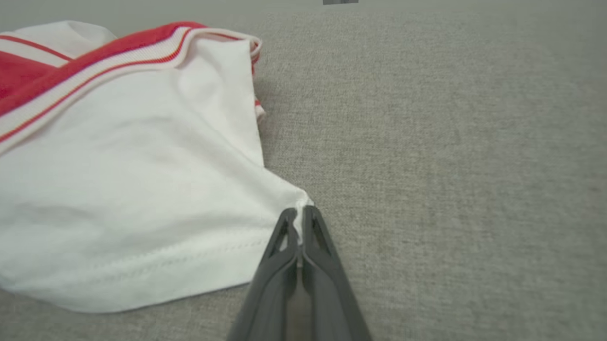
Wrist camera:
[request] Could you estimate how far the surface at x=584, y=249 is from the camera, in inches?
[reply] 3.3 in
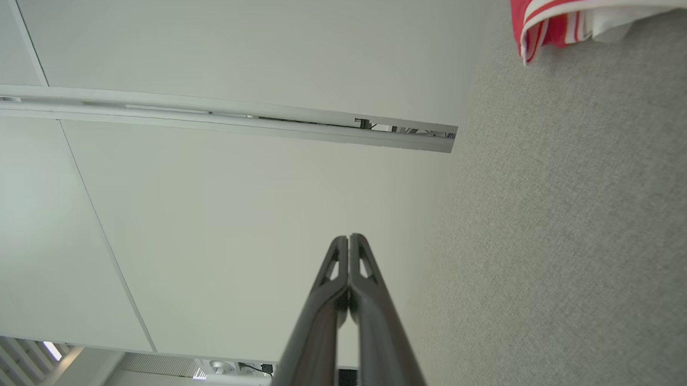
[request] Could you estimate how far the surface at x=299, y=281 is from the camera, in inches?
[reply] 36.0 in
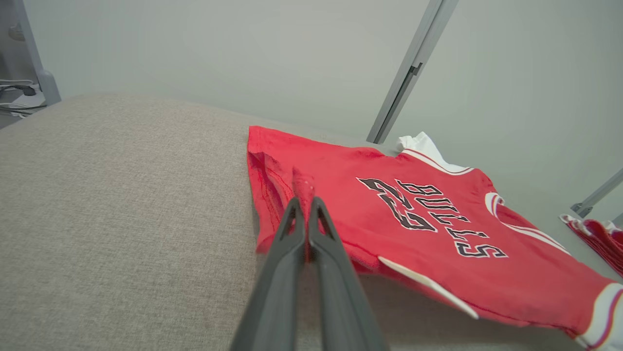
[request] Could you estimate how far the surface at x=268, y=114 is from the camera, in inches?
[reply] 28.4 in
